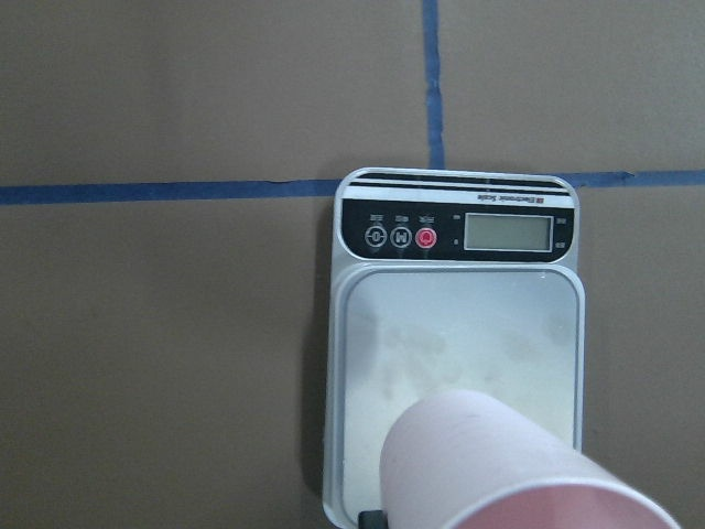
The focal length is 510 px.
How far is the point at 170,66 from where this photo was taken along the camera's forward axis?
287 millimetres

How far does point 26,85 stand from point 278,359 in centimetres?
20.4

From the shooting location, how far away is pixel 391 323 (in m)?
0.28

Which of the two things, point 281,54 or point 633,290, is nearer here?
point 281,54

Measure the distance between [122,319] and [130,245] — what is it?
1.64 inches

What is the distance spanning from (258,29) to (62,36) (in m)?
0.11

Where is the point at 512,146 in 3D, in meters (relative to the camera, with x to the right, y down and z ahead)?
(0.100, -0.076, 0.322)

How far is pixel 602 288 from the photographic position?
0.34m

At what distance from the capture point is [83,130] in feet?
0.92

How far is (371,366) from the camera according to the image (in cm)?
27.6

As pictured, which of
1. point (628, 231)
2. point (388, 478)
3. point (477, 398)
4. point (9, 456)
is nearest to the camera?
point (388, 478)

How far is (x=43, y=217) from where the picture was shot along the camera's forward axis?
0.28m

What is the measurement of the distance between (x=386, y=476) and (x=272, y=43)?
24.1 centimetres

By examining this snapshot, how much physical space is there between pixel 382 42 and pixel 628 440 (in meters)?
0.30

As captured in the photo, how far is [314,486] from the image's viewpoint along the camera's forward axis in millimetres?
308

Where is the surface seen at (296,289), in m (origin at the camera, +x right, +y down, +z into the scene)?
(-0.033, 0.013, 0.302)

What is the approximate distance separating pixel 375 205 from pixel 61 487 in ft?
0.77

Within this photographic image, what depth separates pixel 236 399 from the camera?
0.979 feet

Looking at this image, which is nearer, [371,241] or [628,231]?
[371,241]

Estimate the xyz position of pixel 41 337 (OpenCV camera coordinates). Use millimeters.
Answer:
(-171, 39, 280)

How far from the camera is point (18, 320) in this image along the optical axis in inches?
10.95

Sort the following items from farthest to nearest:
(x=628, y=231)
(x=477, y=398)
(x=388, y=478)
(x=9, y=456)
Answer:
(x=628, y=231)
(x=9, y=456)
(x=477, y=398)
(x=388, y=478)
